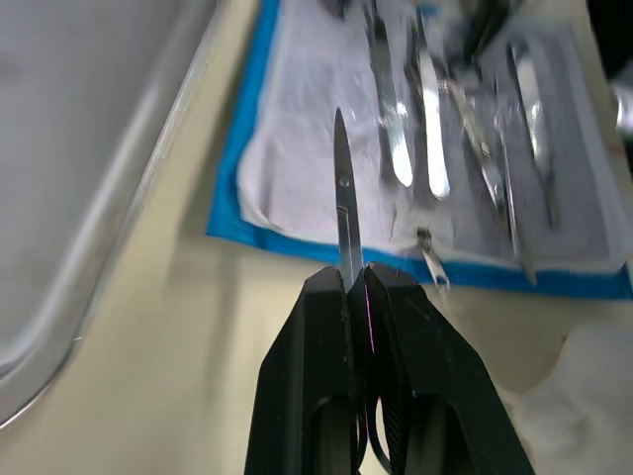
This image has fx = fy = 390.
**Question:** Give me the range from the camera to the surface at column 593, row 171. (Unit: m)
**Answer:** 0.191

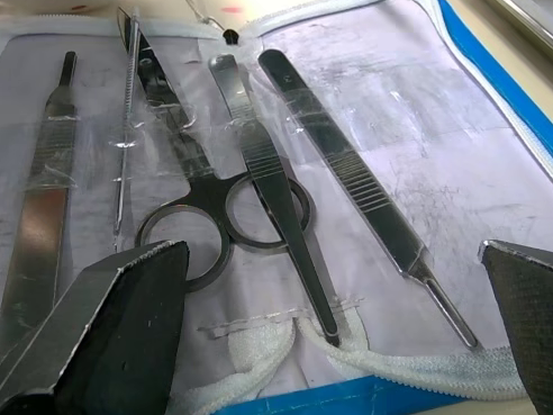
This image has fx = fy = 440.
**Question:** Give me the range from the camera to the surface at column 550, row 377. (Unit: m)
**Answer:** 0.073

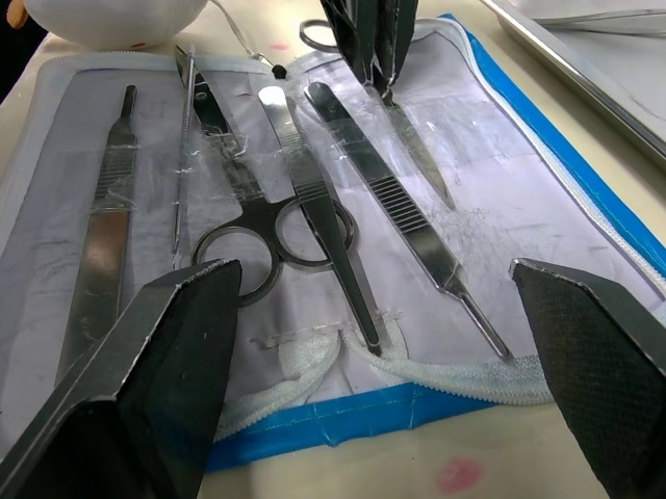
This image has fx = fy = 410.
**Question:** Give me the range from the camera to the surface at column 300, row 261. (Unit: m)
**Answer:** 0.117

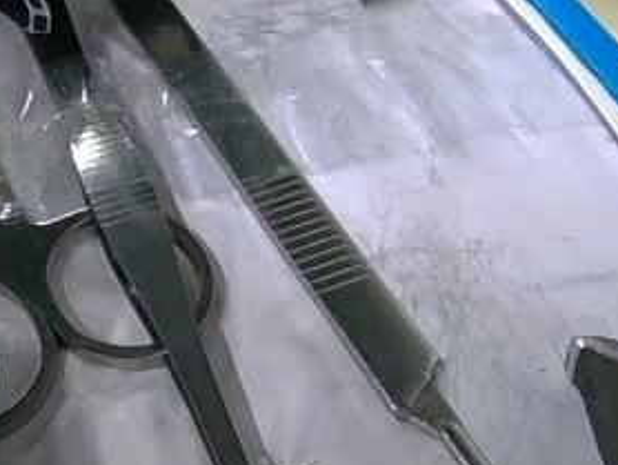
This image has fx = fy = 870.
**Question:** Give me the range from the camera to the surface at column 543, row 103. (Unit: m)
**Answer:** 0.165

